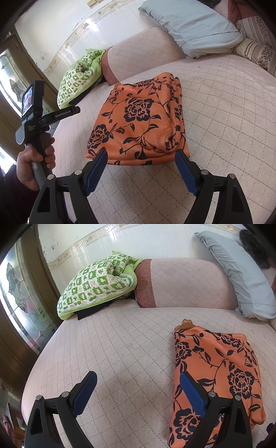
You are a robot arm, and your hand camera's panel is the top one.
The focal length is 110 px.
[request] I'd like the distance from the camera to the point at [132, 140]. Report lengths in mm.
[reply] Close to 179 mm.
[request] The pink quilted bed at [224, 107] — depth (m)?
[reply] The depth is 0.182 m.
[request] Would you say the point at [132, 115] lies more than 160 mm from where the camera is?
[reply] Yes
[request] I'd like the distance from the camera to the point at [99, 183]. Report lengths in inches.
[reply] About 8.1 in from the camera.
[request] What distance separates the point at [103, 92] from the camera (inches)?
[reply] 23.2 in or so.
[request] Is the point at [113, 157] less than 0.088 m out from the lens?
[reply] No
